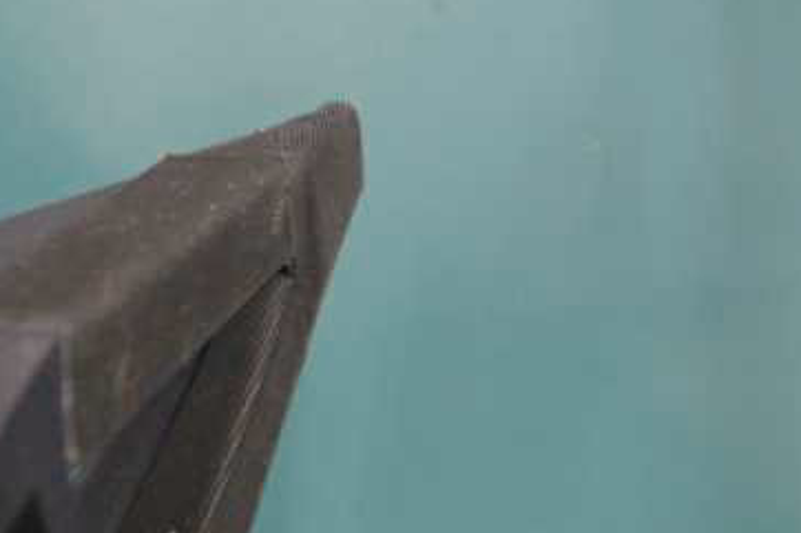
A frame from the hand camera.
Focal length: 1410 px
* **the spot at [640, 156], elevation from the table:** 0.0 cm
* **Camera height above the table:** 24.8 cm
